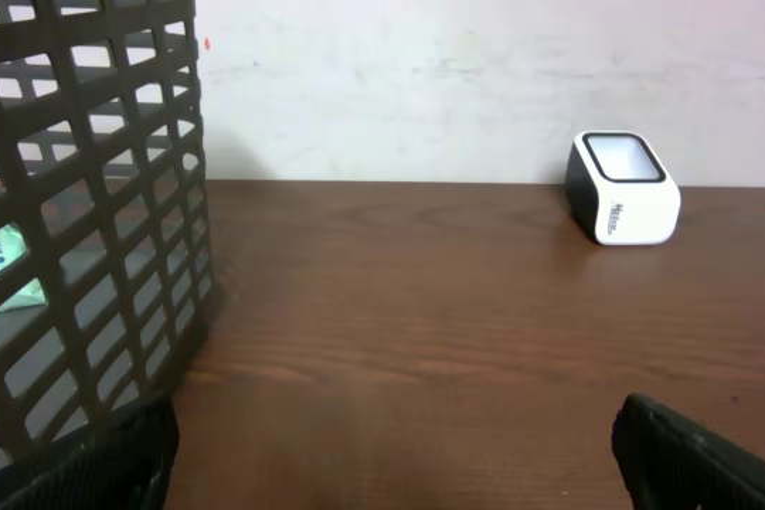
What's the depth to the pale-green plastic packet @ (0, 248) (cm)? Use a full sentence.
The pale-green plastic packet @ (0, 248) lies at roughly 32.6 cm from the camera.

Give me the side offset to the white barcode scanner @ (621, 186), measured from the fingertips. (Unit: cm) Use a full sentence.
Centering the tool tip on the white barcode scanner @ (621, 186) calls for a sideways translation of 22.5 cm to the right.

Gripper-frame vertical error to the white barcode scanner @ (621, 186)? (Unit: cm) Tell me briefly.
It's 6.5 cm down.

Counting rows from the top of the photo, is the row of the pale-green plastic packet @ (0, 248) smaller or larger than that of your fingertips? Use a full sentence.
The row number is smaller for the pale-green plastic packet @ (0, 248).

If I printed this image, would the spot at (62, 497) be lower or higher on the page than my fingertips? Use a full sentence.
In the image, the spot at (62, 497) appears lower than the fingertips.

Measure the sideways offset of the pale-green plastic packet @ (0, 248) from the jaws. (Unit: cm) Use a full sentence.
To line the gripper up with the pale-green plastic packet @ (0, 248), it needs to move 28.1 cm to the left.

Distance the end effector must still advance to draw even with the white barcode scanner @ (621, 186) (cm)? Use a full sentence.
The along-axis distance from the fingertips to the white barcode scanner @ (621, 186) works out to 36.7 cm.

